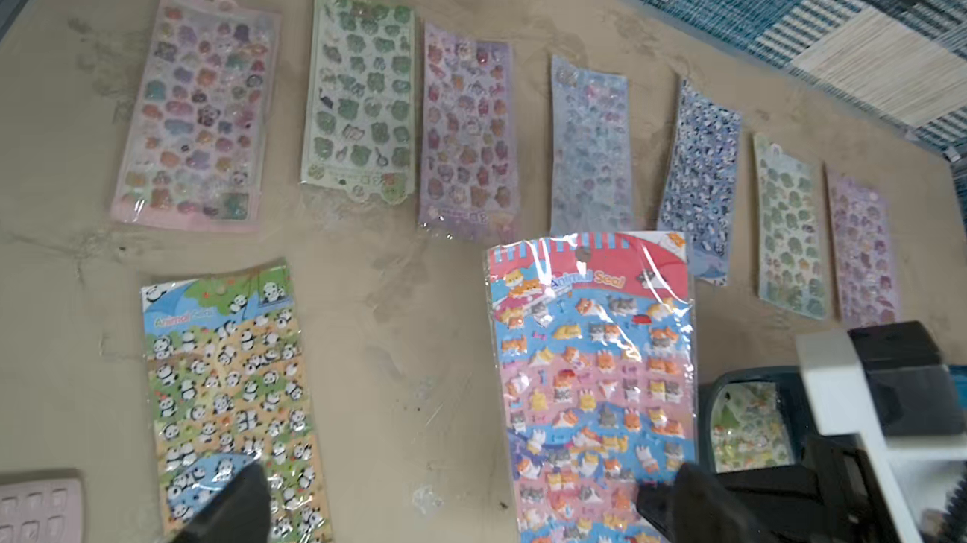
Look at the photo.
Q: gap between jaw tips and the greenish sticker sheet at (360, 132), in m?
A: roughly 0.371 m
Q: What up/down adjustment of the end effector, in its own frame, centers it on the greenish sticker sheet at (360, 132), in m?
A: 0.059 m down
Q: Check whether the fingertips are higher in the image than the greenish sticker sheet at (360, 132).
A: no
